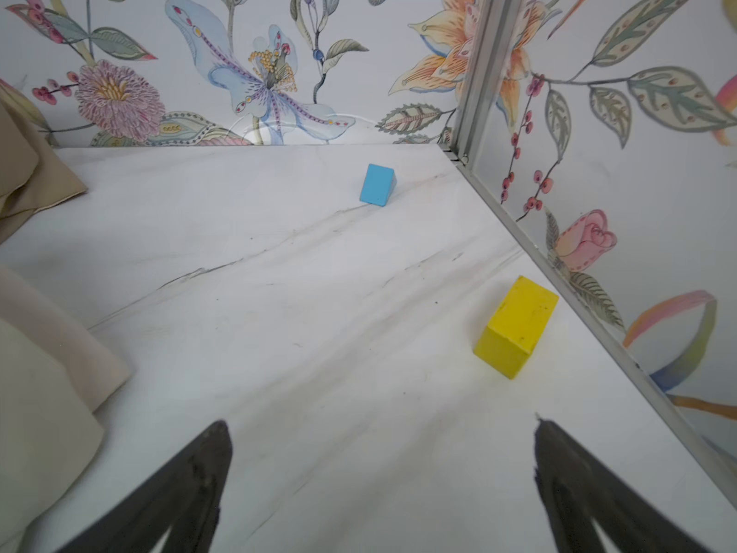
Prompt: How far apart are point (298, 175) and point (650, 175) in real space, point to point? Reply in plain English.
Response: The actual distance between point (298, 175) and point (650, 175) is close to 338 mm.

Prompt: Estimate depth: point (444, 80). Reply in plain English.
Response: Relative to the camera, point (444, 80) sits at a depth of 445 mm.

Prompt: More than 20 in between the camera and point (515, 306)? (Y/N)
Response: N

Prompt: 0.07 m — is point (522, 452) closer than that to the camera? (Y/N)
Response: N

